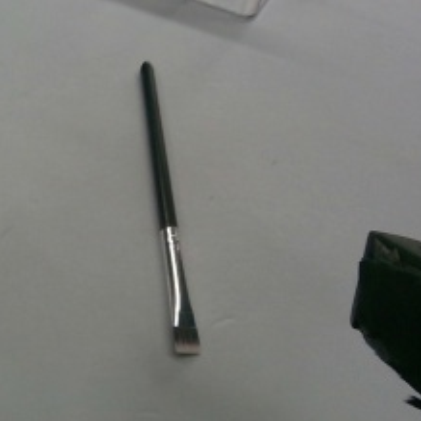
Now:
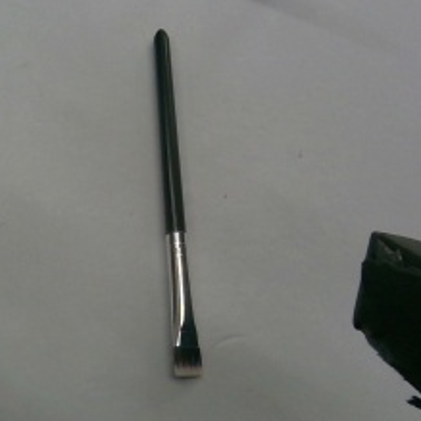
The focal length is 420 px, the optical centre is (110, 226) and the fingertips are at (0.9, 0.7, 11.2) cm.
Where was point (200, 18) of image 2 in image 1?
[181, 52]
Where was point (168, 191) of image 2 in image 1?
[159, 193]
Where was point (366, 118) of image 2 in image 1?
[331, 131]
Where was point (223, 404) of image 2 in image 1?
[222, 378]
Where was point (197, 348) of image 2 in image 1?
[194, 329]
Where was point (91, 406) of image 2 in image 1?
[96, 385]
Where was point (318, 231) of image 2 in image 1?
[297, 226]
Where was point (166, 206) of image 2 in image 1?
[158, 206]
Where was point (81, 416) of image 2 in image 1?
[87, 395]
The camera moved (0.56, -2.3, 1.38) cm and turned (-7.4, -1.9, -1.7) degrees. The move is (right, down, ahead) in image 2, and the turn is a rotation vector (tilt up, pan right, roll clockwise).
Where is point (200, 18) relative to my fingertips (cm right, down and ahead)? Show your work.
Same point in image 1: (181, 52)
Lens distortion: small
With the camera's turn undone = (181, 52) rotated by (7.4, 1.9, 1.7) degrees = (207, -14)
Shift in y = -14 - 18 = -32 px
Pixels from centre = -14 - 226 = -240 px
Depth = (focal length · move down - pixels from centre · move ahead) / shift = (420 · (-2.3) - (-240) · 1.38) / (-32) = (-966 - (-331.2)) / (-32) = -634.8 / (-32) = 19.8 cm
Right of the camera = (x - centre x) · depth / focal length = (200 - 110) · 19.8 / 420 = 4.2 cm
Down from the camera = (y - centre y) · depth / focal length = (18 - 226) · 19.8 / 420 = -9.8 cm
From the fingertips = (right, down, depth) - fingertips = (4.2, -9.8, 19.8) - (0.9, 0.7, 11.2) = (3.3, -10.5, 8.6) cm
Between the fingers? no
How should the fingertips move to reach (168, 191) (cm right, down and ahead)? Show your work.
Same point in image 1: (159, 193)
Lens distortion: small
With the camera's turn undone = (159, 193) rotated by (7.4, 1.9, 1.7) degrees = (176, 139)
Shift in y = 139 - 191 = -52 px
Pixels from centre = 139 - 226 = -87 px
Depth = (focal length · move down - pixels from centre · move ahead) / shift = (420 · (-2.3) - (-87) · 1.38) / (-52) = (-966 - (-120.06)) / (-52) = -845.94 / (-52) = 16.3 cm
Right of the camera = (x - centre x) · depth / focal length = (168 - 110) · 16.3 / 420 = 2.3 cm
Down from the camera = (y - centre y) · depth / focal length = (191 - 226) · 16.3 / 420 = -1.4 cm
From the fingertips = (right, down, depth) - fingertips = (2.3, -1.4, 16.3) - (0.9, 0.7, 11.2) = (1.4, -2.1, 5.1) cm
Between the fingers? no
